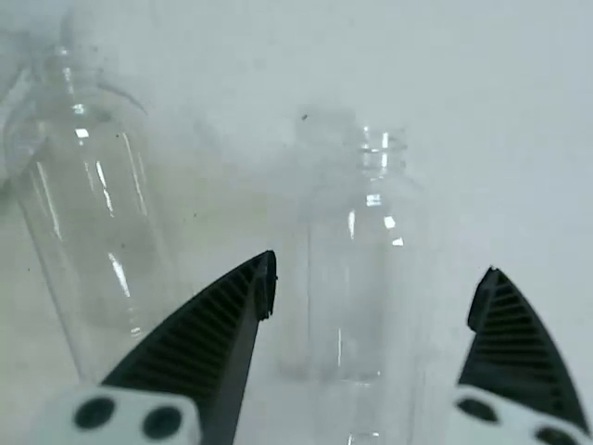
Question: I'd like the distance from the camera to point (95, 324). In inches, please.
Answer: Approximately 6.5 in.

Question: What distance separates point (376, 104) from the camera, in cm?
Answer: Approximately 15.2 cm.

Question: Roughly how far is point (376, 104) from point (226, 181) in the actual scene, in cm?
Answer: Approximately 6.2 cm.

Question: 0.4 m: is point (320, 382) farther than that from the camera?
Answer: No.

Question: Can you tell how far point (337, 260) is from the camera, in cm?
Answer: Approximately 16.3 cm.

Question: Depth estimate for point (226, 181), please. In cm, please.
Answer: Approximately 15.5 cm.

